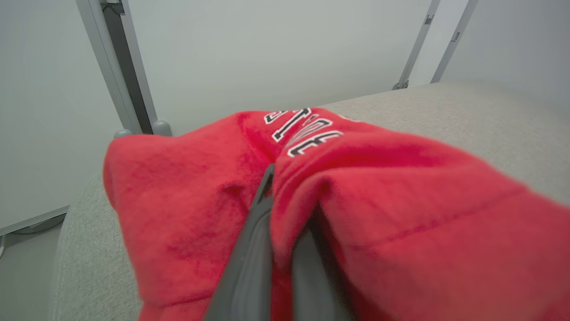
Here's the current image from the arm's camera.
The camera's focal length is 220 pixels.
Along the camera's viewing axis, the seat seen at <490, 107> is 0.45m out.
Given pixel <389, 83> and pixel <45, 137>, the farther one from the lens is pixel <389, 83>.
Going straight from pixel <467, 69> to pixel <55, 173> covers 1.36m.
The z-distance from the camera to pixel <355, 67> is 0.80m.
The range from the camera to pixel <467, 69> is 0.84m.
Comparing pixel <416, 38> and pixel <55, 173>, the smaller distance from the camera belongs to pixel <55, 173>.
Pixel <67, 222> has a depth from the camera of 0.22m.
